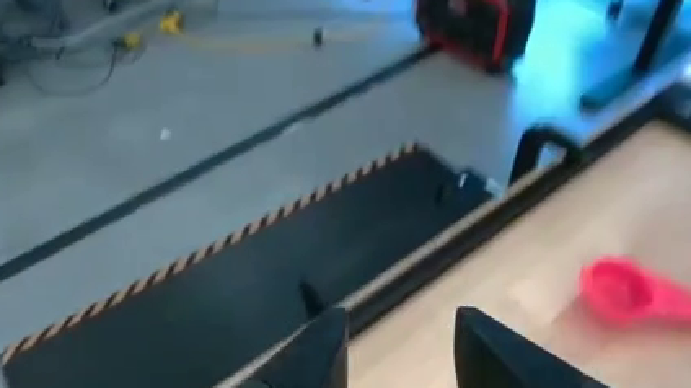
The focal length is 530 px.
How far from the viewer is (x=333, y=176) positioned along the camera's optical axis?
189.6 centimetres

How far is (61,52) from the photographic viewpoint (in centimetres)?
259.1

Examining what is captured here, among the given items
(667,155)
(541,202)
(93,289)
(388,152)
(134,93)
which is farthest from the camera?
(134,93)

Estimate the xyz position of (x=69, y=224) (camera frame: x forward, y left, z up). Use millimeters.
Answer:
(1780, 934, -103)

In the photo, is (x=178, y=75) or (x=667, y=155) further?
(x=178, y=75)

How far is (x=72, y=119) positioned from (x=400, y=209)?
143.6 cm

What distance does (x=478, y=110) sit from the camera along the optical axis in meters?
2.144

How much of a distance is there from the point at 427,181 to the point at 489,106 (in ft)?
1.730

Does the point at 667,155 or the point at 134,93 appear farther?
the point at 134,93

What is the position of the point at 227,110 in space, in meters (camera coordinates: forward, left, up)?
(2.213, 0.487, 0.343)

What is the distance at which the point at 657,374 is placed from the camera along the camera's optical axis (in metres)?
0.429

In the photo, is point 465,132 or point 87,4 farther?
point 87,4

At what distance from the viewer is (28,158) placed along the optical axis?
2042 mm

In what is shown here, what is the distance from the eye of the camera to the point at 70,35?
2656 mm

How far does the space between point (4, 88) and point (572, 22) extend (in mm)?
2674

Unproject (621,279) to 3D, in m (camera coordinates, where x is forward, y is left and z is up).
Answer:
(0.471, -0.251, -0.078)

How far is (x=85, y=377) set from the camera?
1353mm

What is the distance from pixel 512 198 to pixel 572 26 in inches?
92.45

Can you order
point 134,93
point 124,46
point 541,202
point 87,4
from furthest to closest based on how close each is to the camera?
point 87,4
point 124,46
point 134,93
point 541,202

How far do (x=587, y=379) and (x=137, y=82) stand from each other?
2.560 m

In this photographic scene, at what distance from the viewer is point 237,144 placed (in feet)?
6.708

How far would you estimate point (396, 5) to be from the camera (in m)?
2.798

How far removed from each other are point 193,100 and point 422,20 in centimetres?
110.1
